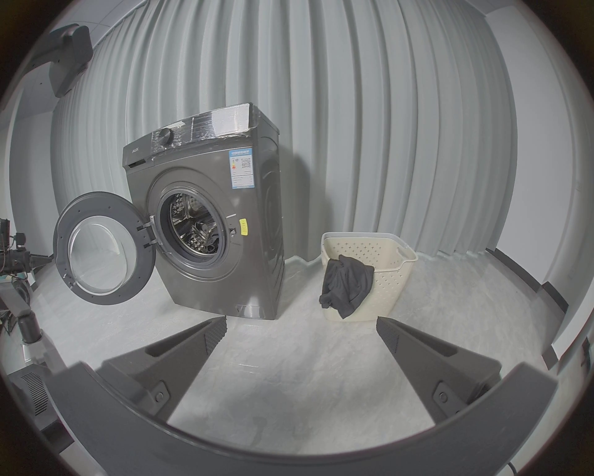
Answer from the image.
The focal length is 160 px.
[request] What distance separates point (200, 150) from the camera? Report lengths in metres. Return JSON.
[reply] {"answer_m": 0.391}
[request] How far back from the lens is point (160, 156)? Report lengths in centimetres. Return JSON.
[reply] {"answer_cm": 39.7}
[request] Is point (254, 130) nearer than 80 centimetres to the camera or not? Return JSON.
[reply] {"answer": true}
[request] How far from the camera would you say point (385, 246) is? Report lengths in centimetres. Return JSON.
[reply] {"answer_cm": 75.9}
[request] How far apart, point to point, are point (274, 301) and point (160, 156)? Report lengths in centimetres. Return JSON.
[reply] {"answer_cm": 71.3}
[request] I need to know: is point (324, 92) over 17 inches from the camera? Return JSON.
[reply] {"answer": true}
